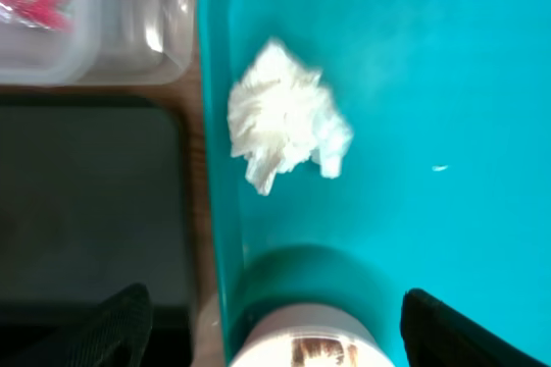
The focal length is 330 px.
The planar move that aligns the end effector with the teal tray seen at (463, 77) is 11.2 centimeters to the right and 4.3 centimeters up.
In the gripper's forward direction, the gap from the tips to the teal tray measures 13.5 centimeters.
